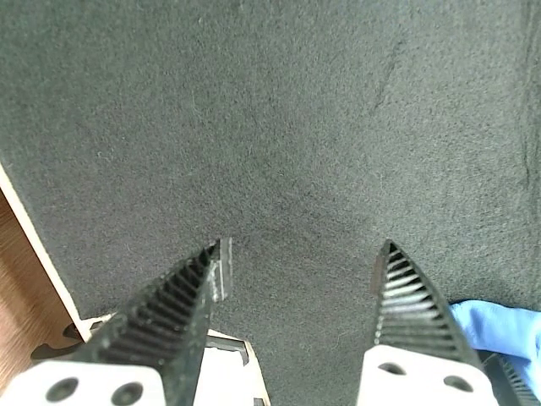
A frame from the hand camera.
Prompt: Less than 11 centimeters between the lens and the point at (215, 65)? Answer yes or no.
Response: no

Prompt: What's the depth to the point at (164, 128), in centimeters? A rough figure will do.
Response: 23 centimeters

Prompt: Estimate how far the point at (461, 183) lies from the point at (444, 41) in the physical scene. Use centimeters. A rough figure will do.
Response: 8 centimeters

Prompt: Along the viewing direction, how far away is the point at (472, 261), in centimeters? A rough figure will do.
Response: 25 centimeters

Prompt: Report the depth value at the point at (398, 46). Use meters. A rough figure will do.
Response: 0.22 meters

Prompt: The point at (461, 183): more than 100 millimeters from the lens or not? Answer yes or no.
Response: yes

